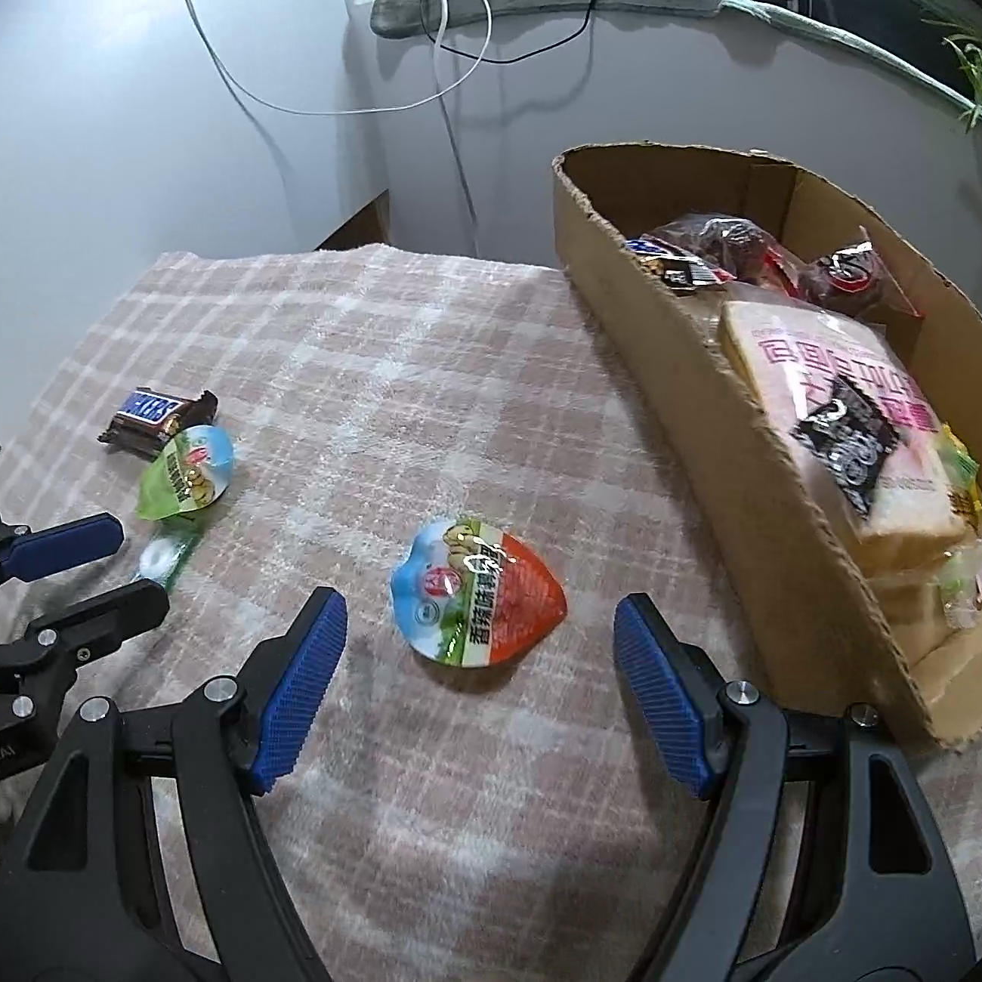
Q: Which is farther from the spot the photo was taken from, the cardboard box at pixel <823, 639> or the small green packet at pixel <190, 475>?
A: the small green packet
Q: If I'm looking through this camera, how far away is the colourful candy bag at pixel <475, 598>? Round it.
A: approximately 0.11 m
Q: Is the colourful candy bag at pixel <475, 598> more than 0.03 m wide, edge to edge?
A: yes
Q: What is the depth value of the small black packet at pixel <849, 434>? Round it.
A: approximately 0.08 m
